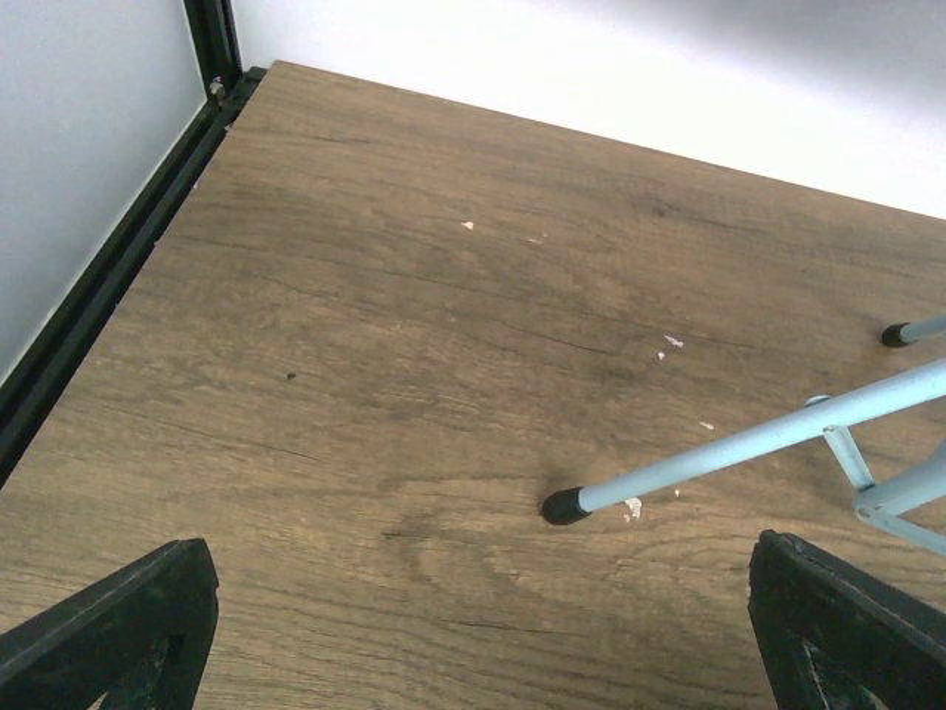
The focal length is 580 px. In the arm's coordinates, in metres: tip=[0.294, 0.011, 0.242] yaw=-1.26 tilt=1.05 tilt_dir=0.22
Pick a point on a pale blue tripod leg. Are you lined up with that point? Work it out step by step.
Pale blue tripod leg: pixel (911, 388)
Spot straight below the gripper: (407, 699)
Gap right in the image ≈ 0.180 m
Gap up in the image ≈ 0.093 m
Image right, in the arm's axes = (cos(yaw), sin(yaw)) = (cos(-1.26), sin(-1.26)) = (0.306, -0.952)
Image up, in the arm's axes = (-sin(yaw), cos(yaw)) = (0.952, 0.306)
Move = gap right × image right + gap up × image up = 0.180 × (0.306, -0.952) + 0.093 × (0.952, 0.306) = (0.144, -0.143) m
Target = tip + move = (0.294, 0.011) + (0.144, -0.143) = (0.438, -0.132) m
Distance to move = √(0.144² + (-0.143)²) = 0.203 m
Lined up (within 0.02 m)? 0.203 ≥ 0.02, so no
